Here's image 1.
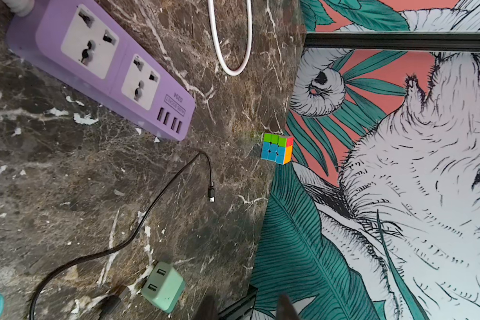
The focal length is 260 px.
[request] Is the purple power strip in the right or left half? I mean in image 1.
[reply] left
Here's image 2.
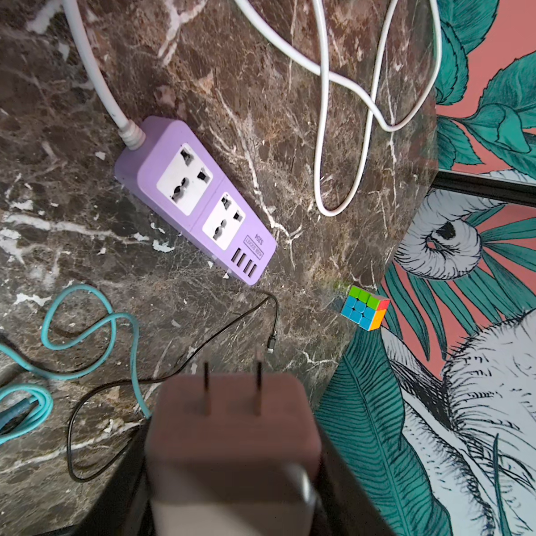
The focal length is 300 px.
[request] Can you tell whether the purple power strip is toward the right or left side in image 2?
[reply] left
